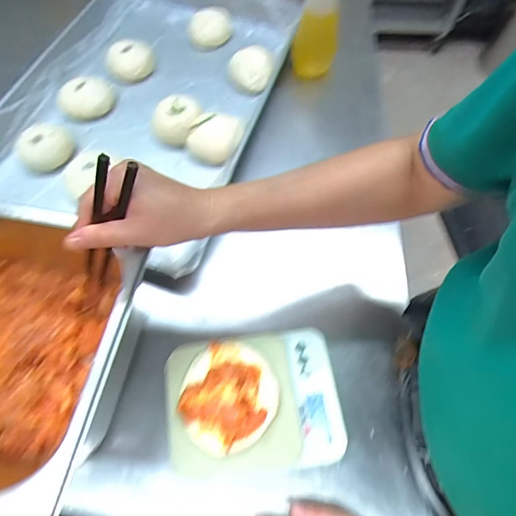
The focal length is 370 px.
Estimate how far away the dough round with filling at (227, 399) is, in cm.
39.8
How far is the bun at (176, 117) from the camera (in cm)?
62.1
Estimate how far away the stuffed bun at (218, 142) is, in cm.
60.3
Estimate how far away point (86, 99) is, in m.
0.657
